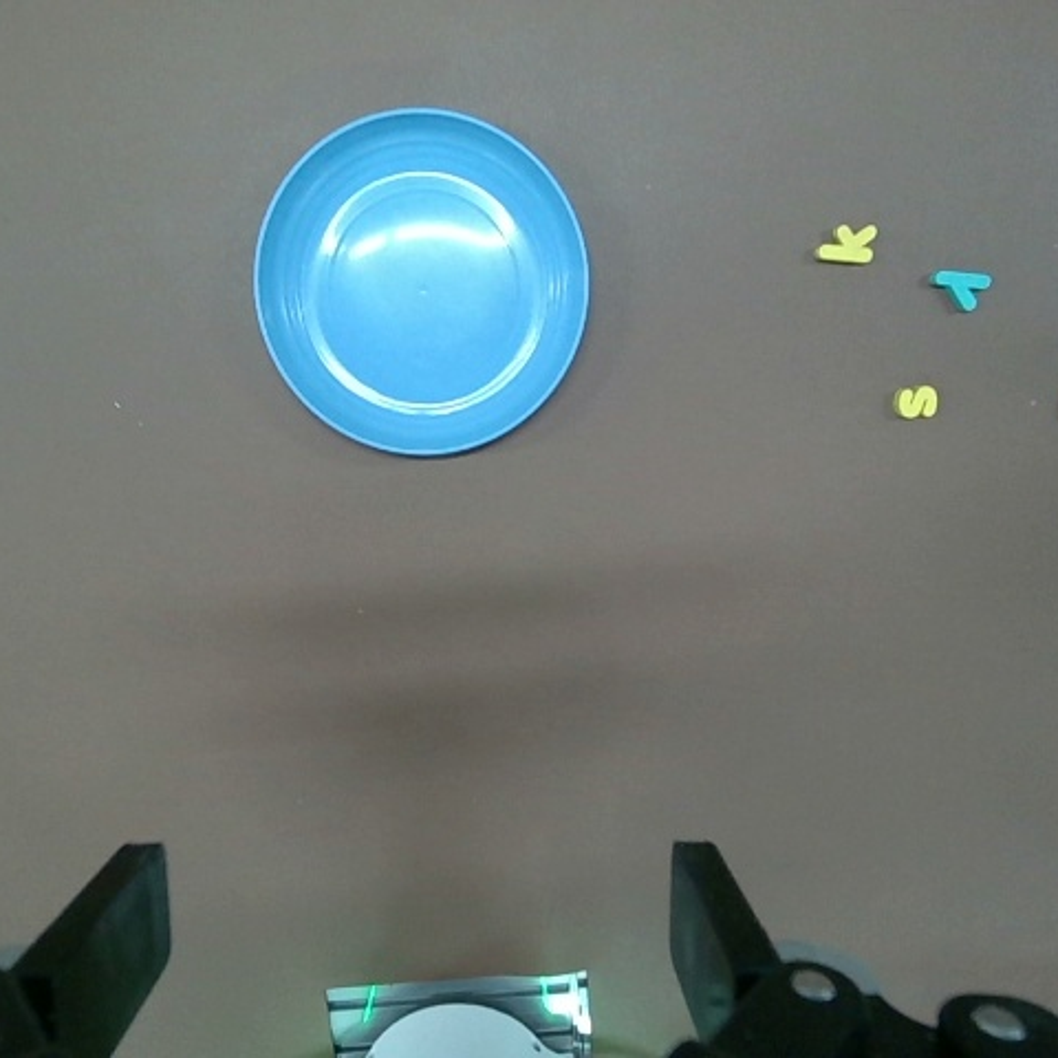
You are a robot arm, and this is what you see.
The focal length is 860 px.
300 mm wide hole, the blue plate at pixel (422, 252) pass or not Yes
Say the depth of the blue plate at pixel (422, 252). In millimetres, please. It's about 513 mm away.
